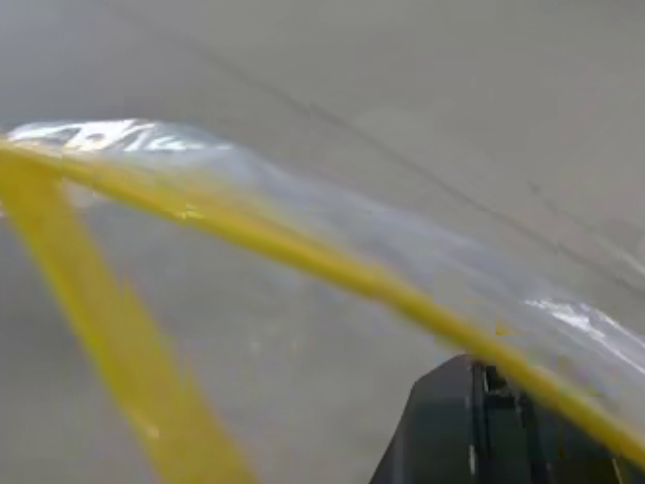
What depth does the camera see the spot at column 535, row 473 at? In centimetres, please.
~6.5 cm.

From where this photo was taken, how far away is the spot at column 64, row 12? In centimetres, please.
~31.9 cm.

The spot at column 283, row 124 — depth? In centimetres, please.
~26.6 cm.

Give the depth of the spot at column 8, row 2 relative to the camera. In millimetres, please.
~323 mm.

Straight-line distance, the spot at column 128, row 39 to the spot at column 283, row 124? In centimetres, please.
~7.9 cm.

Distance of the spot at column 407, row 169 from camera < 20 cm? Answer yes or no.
No.

